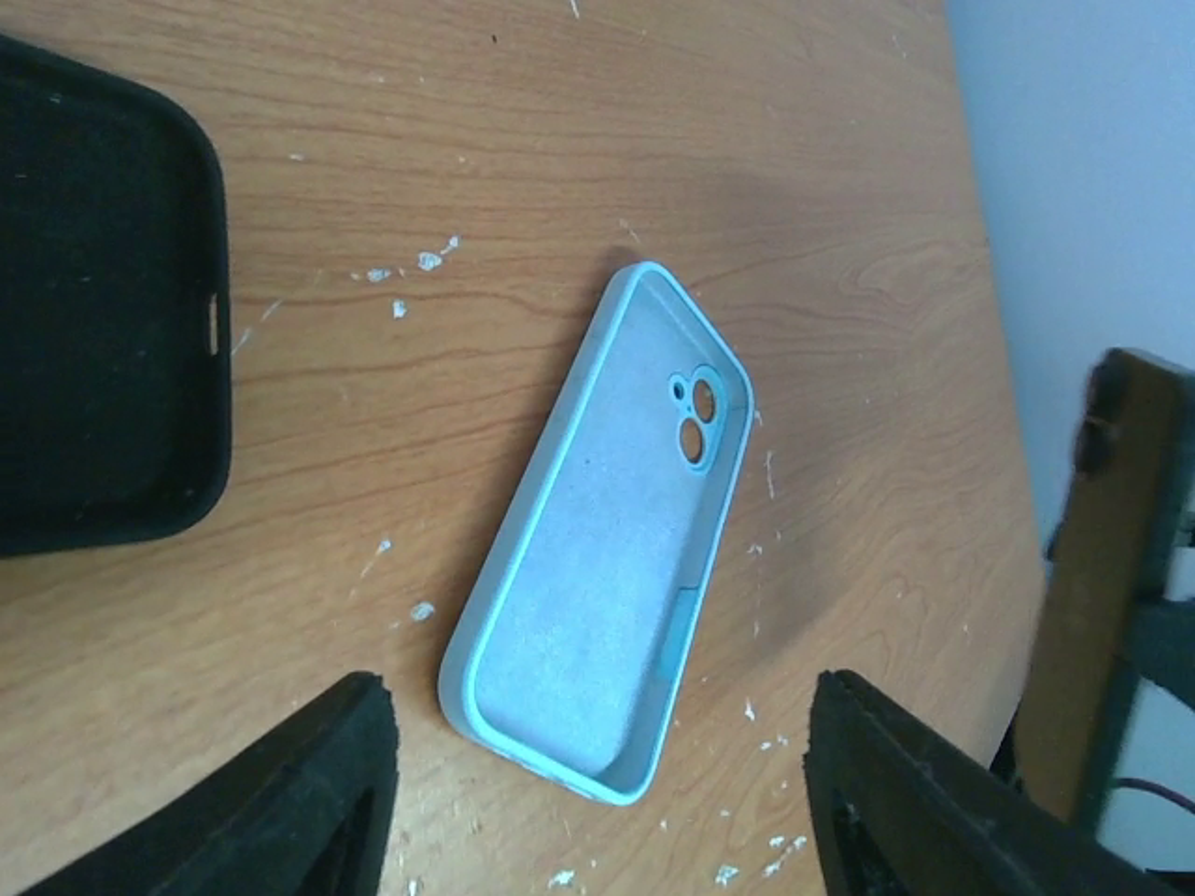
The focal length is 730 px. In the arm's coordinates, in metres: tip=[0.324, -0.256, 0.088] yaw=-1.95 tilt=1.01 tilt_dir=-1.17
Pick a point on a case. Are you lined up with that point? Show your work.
Case: at (570, 643)
Where the gripper would land, going straight down: (307, 676)
Gap right in the image ~ 0.073 m
Gap up in the image ~ 0.003 m
Image right, in the arm's axes = (cos(yaw), sin(yaw)) = (cos(-1.95), sin(-1.95)) = (-0.370, -0.929)
Image up, in the arm's axes = (-sin(yaw), cos(yaw)) = (0.929, -0.370)
Move = gap right * image right + gap up * image up = 0.073 * (-0.370, -0.929) + 0.003 * (0.929, -0.370) = (-0.024, -0.069) m
Goal = tip + move = (0.324, -0.256) + (-0.024, -0.069) = (0.300, -0.325) m
Distance to move = sqrt((-0.024)**2 + (-0.069)**2) = 0.073 m
Lined up (within 0.02 m)? 0.073 >= 0.02, so no
